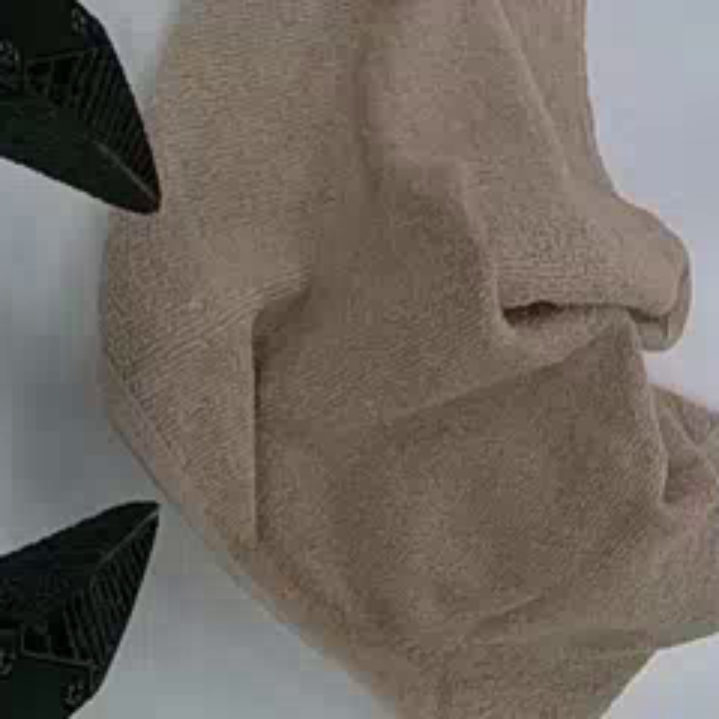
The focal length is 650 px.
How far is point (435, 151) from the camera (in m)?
0.272
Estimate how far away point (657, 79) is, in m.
0.386
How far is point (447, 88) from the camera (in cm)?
28.0
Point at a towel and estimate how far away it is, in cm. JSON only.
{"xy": [396, 292], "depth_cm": 26.1}
